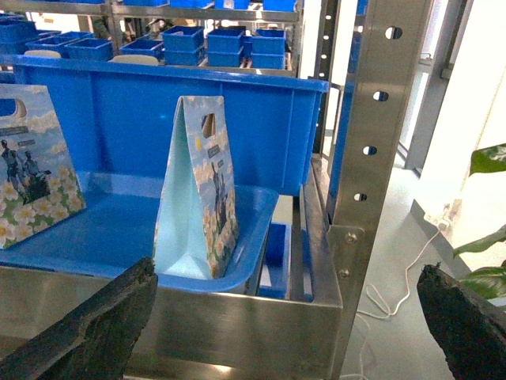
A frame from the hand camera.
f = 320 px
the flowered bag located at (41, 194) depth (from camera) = 343 mm
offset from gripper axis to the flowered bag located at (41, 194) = Left by 248 mm / down by 99 mm
